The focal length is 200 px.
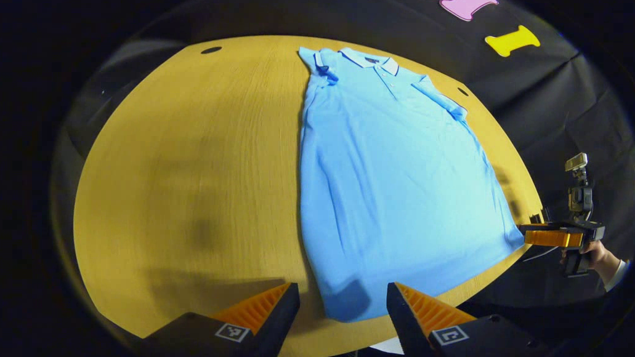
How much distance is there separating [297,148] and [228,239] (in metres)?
0.13

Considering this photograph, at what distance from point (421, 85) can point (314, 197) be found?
0.42m

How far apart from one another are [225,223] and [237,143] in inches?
3.88

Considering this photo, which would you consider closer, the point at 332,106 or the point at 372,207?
the point at 372,207

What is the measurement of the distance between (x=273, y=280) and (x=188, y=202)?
0.11 metres

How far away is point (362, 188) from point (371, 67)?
372 mm

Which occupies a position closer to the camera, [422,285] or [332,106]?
[422,285]

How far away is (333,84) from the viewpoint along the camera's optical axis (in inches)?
11.64

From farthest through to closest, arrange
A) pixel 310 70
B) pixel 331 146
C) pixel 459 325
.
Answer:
1. pixel 310 70
2. pixel 331 146
3. pixel 459 325

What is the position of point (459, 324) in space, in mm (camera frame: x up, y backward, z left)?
(-81, -52, -66)

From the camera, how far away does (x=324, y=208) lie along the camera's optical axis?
18.3 cm

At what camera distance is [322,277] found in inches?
5.80

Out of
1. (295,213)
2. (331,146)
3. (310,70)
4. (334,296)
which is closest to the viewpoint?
(334,296)

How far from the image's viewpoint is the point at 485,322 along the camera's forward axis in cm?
4.0

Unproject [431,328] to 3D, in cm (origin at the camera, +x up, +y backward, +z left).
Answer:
(-8.1, -5.6, -5.1)

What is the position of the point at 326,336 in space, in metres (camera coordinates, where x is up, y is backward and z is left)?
(-0.155, -0.122, 0.001)

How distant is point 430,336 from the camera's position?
47 mm

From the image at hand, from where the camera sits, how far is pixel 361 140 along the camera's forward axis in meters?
0.24

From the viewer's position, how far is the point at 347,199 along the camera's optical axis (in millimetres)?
192

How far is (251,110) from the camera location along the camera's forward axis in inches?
9.39

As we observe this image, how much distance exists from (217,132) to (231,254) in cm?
15.3

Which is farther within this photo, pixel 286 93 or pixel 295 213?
pixel 286 93

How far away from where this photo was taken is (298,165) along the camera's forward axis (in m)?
0.21
